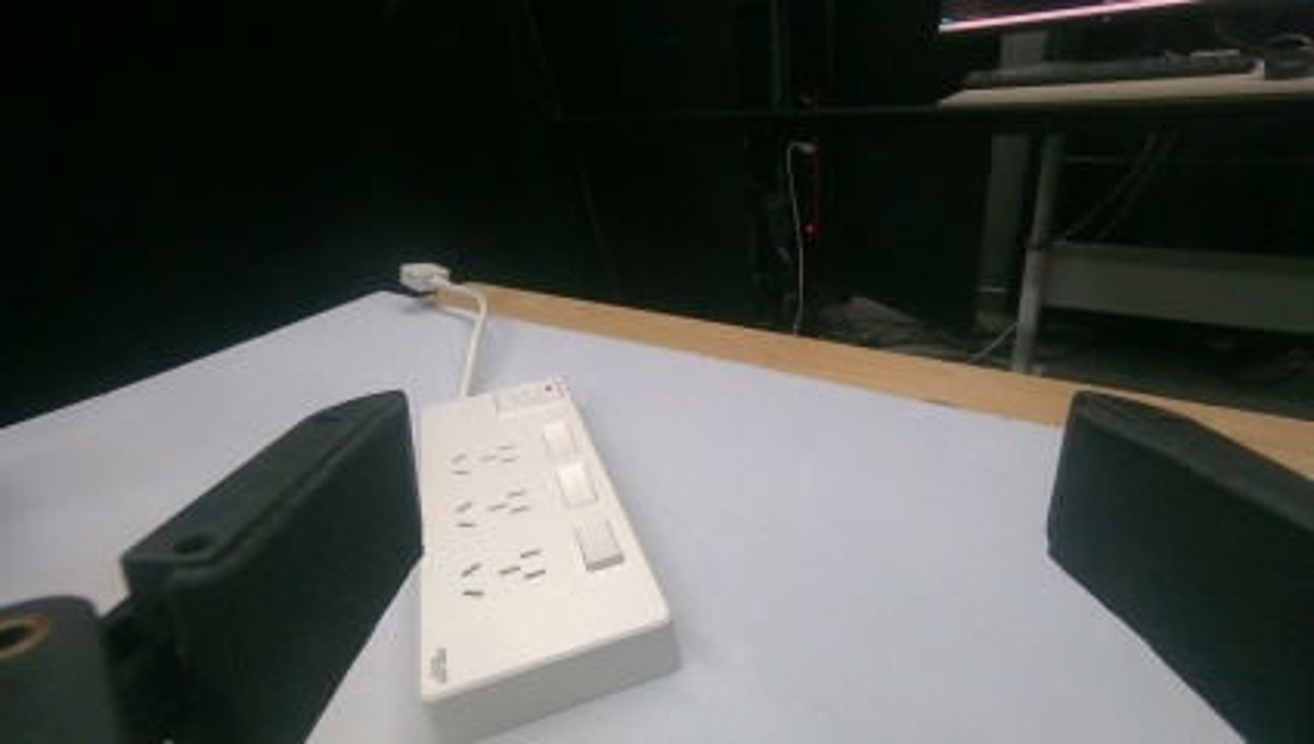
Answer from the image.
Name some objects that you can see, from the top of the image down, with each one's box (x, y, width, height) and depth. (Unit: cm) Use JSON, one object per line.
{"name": "black keyboard", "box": [964, 53, 294, 37], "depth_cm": 103.6}
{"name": "white power strip", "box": [421, 378, 258, 366], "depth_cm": 24.6}

